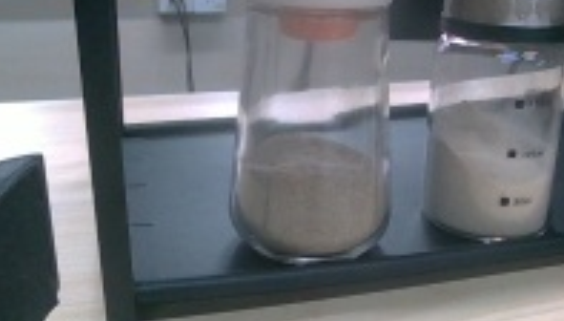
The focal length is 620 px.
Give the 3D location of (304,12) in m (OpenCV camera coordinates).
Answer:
(0.009, -0.058, 0.241)

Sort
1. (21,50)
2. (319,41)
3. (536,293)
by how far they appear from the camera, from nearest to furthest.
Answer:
(319,41)
(536,293)
(21,50)

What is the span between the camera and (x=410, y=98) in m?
0.619

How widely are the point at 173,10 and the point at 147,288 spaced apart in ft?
5.051

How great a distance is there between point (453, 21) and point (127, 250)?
189 mm

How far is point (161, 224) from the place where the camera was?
0.331 m

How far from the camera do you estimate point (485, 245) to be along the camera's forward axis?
0.312 metres

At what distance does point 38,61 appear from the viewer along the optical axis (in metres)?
1.649

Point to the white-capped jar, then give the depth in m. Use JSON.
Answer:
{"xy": [316, 81], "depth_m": 0.255}

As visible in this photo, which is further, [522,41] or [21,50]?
[21,50]

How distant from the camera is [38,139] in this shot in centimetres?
52.0

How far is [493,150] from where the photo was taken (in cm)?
30.5

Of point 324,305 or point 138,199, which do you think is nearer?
point 324,305

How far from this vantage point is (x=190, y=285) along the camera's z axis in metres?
0.268

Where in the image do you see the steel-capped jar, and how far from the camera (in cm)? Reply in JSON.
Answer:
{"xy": [502, 107], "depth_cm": 29.7}

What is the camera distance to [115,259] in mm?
249

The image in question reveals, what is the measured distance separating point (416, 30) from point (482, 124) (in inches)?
39.82

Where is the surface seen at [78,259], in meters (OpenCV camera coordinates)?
(-0.107, 0.052, 0.327)

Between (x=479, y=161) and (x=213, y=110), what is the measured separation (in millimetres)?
316
